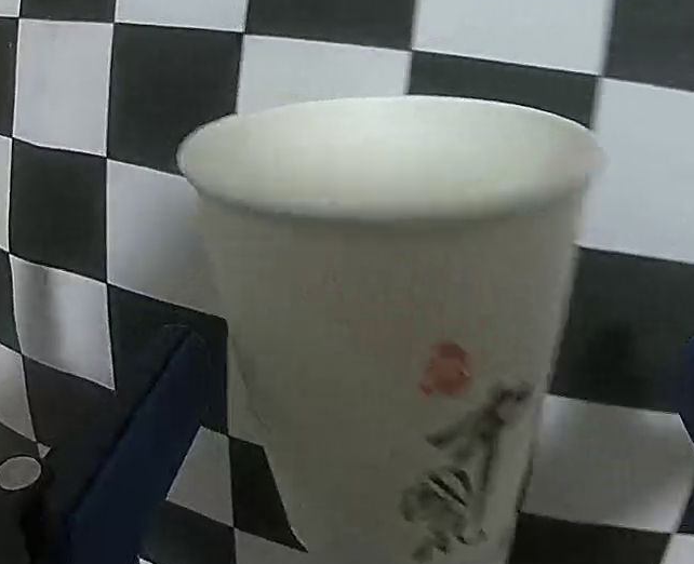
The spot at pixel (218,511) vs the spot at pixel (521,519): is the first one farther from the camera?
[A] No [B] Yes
B
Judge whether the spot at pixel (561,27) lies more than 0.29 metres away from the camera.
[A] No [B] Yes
A
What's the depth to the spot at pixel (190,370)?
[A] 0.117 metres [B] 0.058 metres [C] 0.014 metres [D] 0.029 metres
A
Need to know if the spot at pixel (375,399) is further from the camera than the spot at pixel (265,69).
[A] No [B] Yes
A
